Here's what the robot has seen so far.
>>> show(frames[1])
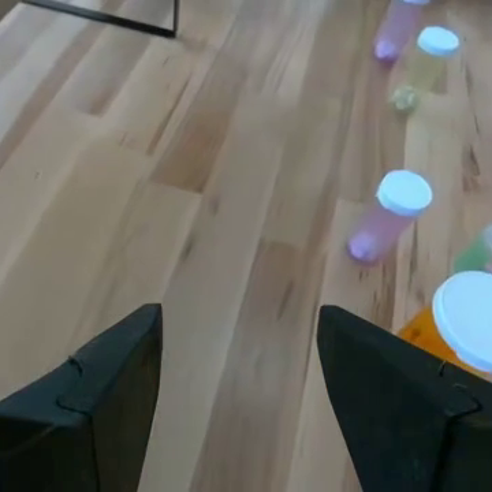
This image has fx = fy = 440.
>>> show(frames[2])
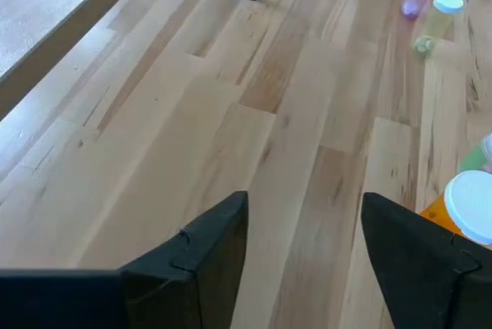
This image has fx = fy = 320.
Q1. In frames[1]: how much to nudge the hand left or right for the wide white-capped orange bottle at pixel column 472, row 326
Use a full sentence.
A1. The lateral offset of the wide white-capped orange bottle at pixel column 472, row 326 from the gripper fingertips is 102 millimeters right.

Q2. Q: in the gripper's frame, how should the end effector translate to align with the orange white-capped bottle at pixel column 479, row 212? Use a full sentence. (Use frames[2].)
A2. Along its own axes, the gripper should go toward the orange white-capped bottle at pixel column 479, row 212 by 105 millimeters right and 42 millimeters down.

